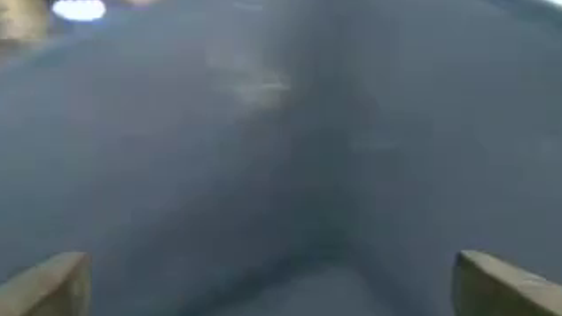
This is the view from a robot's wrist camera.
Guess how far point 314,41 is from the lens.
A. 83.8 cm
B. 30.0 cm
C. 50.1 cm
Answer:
B
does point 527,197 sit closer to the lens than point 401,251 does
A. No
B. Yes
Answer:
B
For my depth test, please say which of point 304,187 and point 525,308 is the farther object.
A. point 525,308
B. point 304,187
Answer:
B
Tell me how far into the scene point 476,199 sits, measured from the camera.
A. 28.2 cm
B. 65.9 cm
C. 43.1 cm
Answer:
A
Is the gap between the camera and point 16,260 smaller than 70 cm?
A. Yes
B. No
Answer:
A
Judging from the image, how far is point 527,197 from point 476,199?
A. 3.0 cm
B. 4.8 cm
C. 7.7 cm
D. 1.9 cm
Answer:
A
